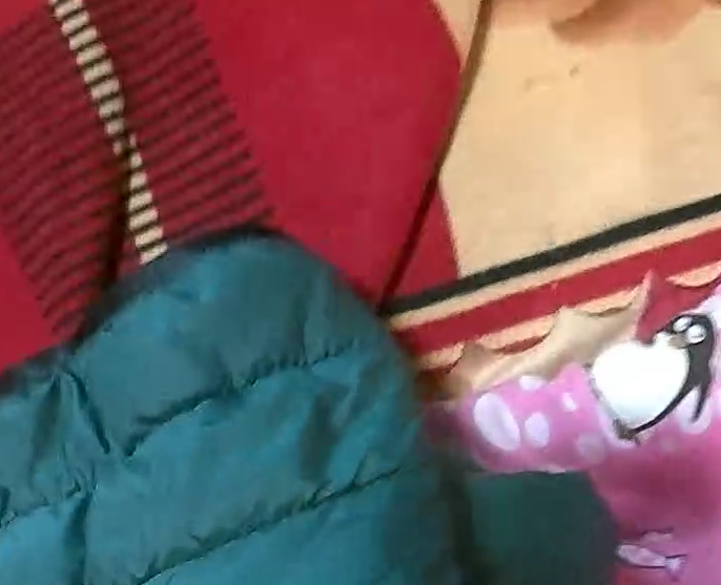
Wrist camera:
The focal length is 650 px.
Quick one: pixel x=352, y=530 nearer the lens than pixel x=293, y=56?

Yes.

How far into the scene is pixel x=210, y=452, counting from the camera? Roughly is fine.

I'd estimate 141mm.

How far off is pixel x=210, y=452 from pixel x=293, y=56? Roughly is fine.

About 159mm apart.

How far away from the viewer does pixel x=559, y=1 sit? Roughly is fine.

Maybe 237mm.

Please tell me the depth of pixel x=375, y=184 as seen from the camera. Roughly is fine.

About 235mm.

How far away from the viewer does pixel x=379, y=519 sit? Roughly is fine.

Approximately 127mm.

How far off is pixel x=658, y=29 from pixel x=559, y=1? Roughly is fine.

About 40mm, straight-line.

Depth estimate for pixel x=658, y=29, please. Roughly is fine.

It's roughly 229mm from the lens.

